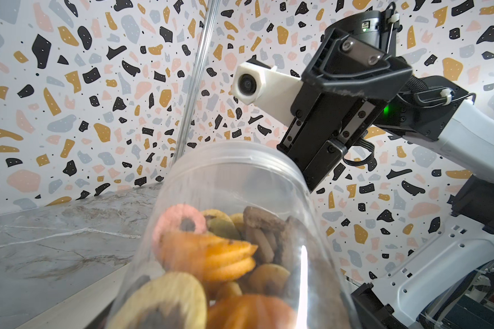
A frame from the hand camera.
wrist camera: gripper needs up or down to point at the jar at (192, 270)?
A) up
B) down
A)

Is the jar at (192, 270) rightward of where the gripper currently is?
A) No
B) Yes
A)

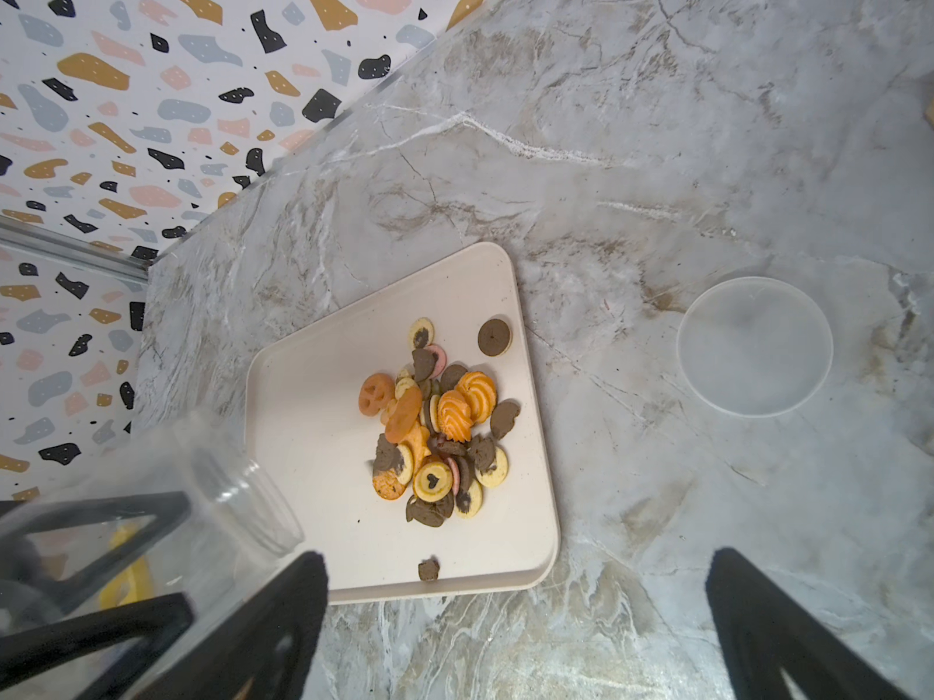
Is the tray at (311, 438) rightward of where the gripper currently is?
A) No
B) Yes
A)

